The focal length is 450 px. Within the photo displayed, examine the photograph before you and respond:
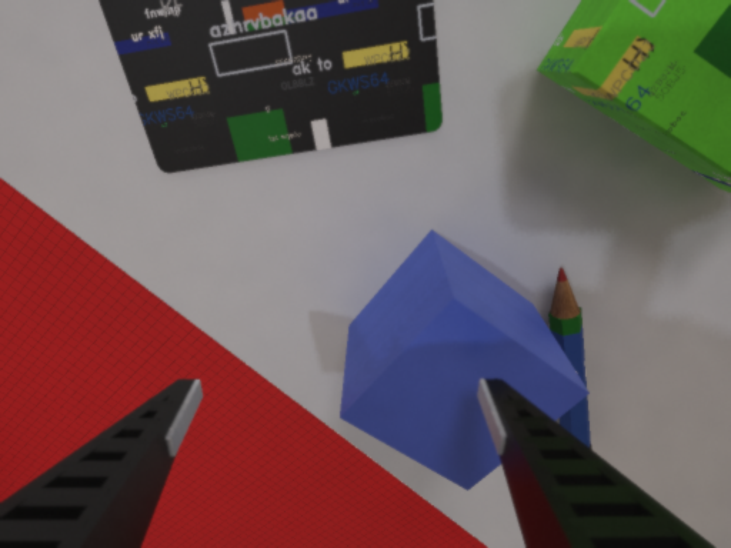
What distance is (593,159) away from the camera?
0.13m

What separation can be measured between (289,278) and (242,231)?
0.02m

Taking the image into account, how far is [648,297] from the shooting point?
0.15 meters

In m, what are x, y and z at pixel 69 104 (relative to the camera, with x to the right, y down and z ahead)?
(-0.085, -0.049, 0.129)

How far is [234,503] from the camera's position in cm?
117.0

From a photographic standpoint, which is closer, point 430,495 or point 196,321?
point 196,321

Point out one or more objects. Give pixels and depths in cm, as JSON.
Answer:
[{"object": "cube", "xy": [444, 358], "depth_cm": 11.0}, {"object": "card", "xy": [276, 74], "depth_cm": 12.4}, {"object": "pencil", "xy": [573, 347], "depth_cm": 15.0}]

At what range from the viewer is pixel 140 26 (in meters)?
0.12

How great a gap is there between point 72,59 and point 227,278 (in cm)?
7.6

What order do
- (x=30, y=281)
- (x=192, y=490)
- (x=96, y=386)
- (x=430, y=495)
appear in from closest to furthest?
(x=430, y=495)
(x=30, y=281)
(x=96, y=386)
(x=192, y=490)

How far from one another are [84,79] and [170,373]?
97.0 centimetres

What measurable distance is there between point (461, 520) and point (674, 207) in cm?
15.6

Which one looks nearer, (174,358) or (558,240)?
(558,240)

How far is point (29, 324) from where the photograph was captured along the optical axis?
3.086ft

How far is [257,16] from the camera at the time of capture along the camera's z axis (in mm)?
118

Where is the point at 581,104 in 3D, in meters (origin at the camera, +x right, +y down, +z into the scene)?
(0.061, -0.048, 0.126)

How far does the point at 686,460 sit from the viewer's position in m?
0.18

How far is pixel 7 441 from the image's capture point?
3.577 feet
